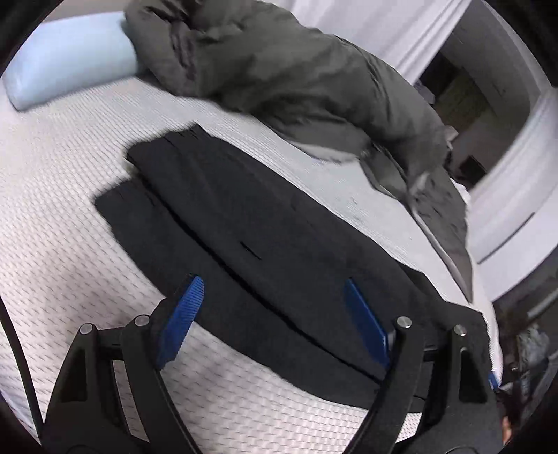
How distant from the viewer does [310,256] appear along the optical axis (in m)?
0.24

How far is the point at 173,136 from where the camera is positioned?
0.25 meters

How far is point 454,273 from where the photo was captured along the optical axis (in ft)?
1.55

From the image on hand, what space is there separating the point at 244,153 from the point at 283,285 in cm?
20.0

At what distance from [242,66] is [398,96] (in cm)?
47.6

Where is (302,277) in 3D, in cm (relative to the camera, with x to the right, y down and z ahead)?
(3.0, 5.6, 21.6)

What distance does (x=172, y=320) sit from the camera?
0.234 ft

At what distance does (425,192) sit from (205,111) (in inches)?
26.08

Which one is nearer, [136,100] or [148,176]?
[148,176]

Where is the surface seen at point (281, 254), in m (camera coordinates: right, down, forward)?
(0.008, 0.032, 0.221)

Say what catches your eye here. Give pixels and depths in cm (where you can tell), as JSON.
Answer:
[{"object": "bed", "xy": [62, 195]}, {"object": "pale blue pillow", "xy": [70, 66]}, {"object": "rumpled grey-green duvet", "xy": [296, 77], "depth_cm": 33.8}, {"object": "dim doorway", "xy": [460, 101]}]

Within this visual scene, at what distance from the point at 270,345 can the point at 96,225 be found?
0.613 ft

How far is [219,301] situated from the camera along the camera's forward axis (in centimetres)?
16.1

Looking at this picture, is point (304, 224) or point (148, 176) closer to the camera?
point (148, 176)

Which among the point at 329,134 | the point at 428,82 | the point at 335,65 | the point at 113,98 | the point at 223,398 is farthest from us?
the point at 428,82

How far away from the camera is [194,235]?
18.6 cm

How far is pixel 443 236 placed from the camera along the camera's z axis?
0.53 meters

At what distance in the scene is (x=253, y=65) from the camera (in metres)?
0.31
